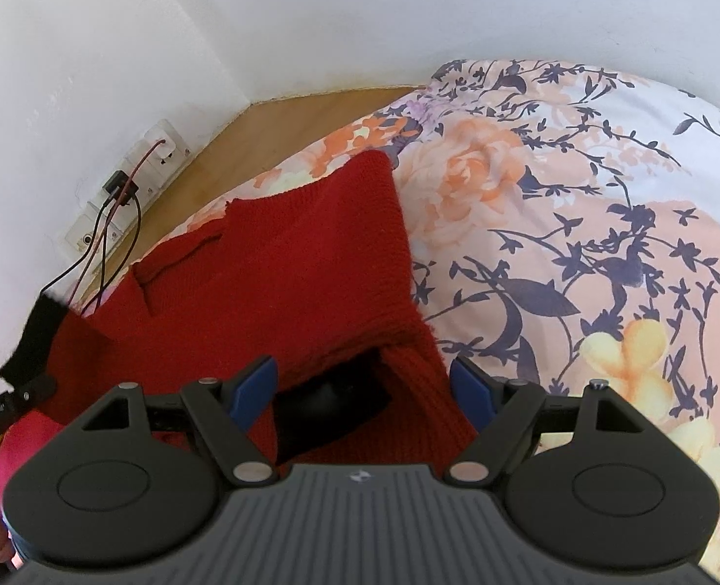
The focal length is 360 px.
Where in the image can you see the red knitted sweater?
[304,263]

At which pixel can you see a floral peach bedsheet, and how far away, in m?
[583,225], 0.186 m

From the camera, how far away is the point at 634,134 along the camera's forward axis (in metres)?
0.195

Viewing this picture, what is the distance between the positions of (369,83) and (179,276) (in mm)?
337

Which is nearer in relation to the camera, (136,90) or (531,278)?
(531,278)

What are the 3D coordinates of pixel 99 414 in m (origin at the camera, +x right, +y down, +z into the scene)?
(-0.063, 0.030, 0.068)

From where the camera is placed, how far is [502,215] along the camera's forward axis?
0.705 ft

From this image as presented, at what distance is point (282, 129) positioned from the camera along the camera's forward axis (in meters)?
0.472

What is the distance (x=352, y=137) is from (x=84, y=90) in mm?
456

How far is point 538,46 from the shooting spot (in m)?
0.249

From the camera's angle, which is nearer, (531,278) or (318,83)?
(531,278)

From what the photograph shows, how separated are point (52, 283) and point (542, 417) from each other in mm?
634

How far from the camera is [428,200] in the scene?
25.6cm

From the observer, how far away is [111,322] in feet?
1.112

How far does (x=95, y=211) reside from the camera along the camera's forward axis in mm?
470

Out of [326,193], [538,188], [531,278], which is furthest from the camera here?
[326,193]

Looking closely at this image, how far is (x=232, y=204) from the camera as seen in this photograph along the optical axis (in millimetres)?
345

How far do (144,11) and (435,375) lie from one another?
0.682 m

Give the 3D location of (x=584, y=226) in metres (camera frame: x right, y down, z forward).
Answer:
(0.134, -0.038, 0.185)
